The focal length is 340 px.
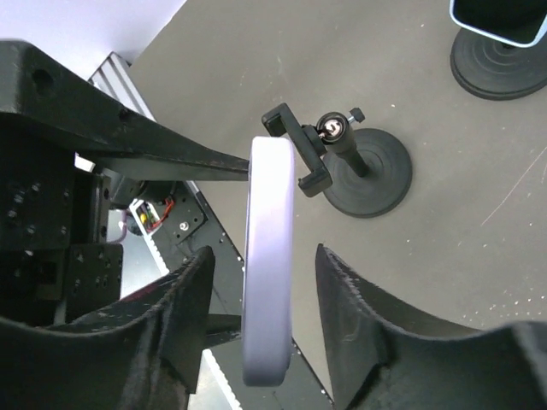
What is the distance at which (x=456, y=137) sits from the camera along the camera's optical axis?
0.385 m

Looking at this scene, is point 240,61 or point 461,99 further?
point 240,61

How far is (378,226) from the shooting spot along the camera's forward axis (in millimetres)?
410

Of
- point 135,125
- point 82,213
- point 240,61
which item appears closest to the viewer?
point 135,125

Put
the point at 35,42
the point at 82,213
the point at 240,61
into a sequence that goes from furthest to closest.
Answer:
the point at 35,42
the point at 240,61
the point at 82,213

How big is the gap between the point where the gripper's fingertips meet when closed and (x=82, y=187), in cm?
9.6

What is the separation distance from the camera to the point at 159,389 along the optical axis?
7.3cm

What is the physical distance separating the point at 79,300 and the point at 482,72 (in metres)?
0.432

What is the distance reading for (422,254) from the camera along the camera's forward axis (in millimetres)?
386

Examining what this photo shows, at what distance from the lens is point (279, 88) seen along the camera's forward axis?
48.8 centimetres

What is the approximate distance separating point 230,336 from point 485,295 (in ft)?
1.049

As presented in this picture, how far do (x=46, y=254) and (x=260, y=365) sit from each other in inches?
4.03

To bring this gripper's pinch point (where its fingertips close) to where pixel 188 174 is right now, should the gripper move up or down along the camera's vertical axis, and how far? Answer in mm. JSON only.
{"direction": "up", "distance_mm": 36}

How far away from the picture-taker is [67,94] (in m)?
0.106

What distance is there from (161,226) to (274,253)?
0.486 m

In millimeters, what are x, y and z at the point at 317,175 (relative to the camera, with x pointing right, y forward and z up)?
(33, 250, 24)

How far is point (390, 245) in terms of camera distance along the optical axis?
40.2 centimetres

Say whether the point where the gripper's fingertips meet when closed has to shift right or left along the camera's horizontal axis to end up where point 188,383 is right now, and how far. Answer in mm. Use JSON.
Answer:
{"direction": "left", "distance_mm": 21}

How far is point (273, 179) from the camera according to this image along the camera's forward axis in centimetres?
9.3

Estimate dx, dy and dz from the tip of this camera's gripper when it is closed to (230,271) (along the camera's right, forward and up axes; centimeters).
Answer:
(-5.8, 33.4, -7.1)

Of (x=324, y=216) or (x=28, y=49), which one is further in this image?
(x=324, y=216)

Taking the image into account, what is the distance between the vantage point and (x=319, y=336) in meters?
0.423

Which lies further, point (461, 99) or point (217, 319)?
point (461, 99)

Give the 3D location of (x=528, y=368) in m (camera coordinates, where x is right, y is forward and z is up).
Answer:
(0.025, 0.032, -0.016)

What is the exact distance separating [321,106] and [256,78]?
4.65 inches

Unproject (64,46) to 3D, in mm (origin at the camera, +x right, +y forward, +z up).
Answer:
(-374, 593, 289)

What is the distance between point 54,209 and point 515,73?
43.6 centimetres
